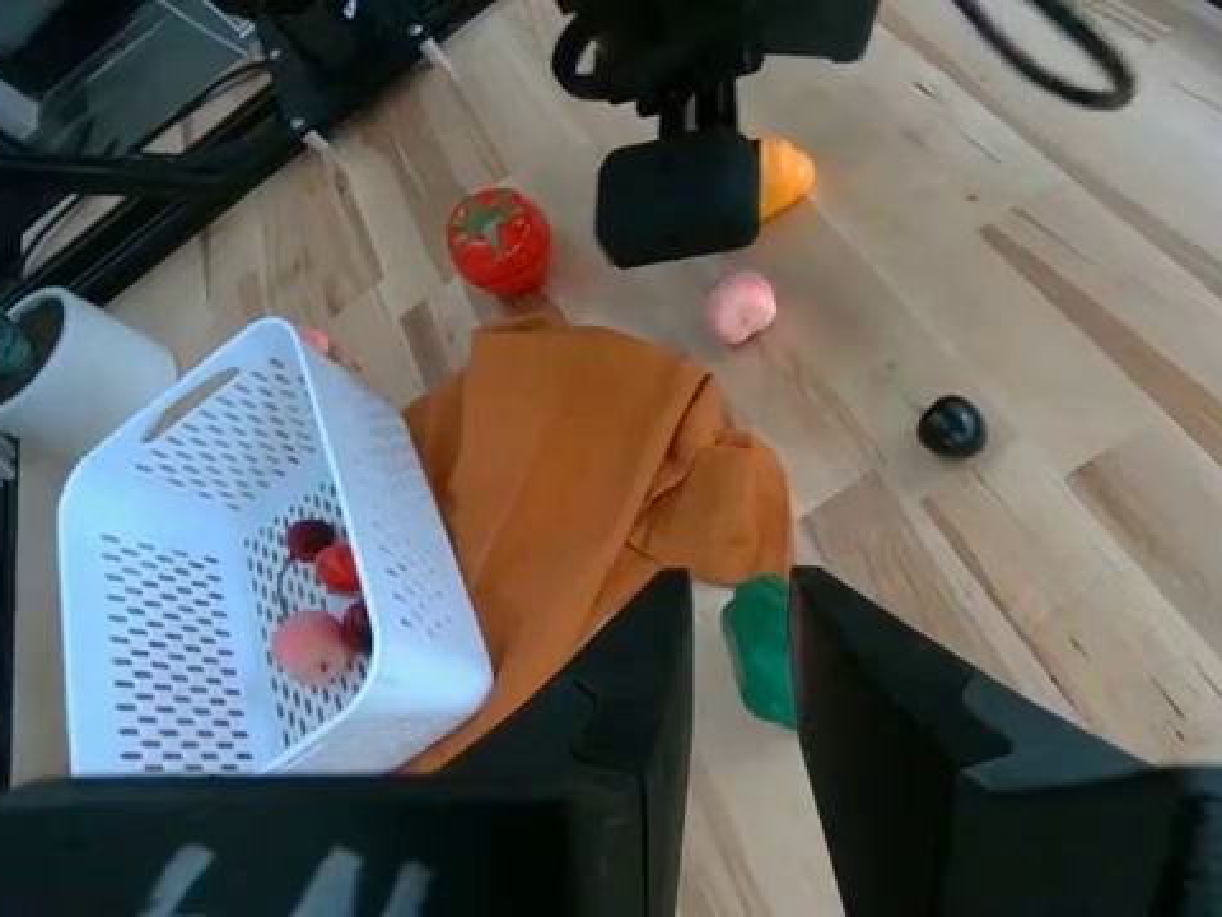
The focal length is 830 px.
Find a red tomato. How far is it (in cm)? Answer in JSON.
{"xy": [497, 233], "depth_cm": 42.0}
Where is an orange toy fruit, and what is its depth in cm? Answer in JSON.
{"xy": [787, 164], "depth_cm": 39.3}
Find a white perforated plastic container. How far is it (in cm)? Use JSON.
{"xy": [266, 447], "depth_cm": 42.1}
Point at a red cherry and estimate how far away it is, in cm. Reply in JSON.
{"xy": [311, 533], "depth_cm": 40.6}
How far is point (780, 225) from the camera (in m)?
0.403
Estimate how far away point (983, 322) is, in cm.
34.0
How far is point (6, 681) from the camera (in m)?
0.496
